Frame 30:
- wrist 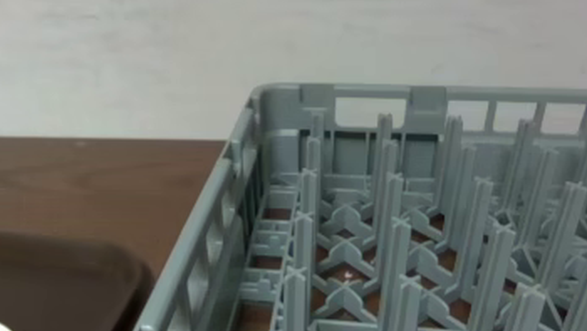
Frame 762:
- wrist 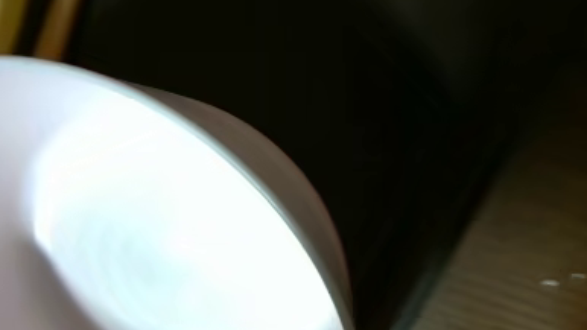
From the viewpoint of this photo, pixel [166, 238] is 13.6 cm away.
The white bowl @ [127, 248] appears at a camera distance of 14.0 cm.
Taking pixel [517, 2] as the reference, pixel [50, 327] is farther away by 3.5 cm.
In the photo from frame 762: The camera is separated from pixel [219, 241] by 13.2 cm.
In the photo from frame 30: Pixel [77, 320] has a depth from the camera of 34.9 cm.
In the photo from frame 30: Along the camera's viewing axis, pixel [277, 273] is 38.0 cm out.
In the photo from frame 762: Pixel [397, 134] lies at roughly 12.3 cm from the camera.
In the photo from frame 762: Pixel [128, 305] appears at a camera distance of 14.5 cm.
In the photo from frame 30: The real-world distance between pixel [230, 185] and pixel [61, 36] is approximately 33.8 cm.
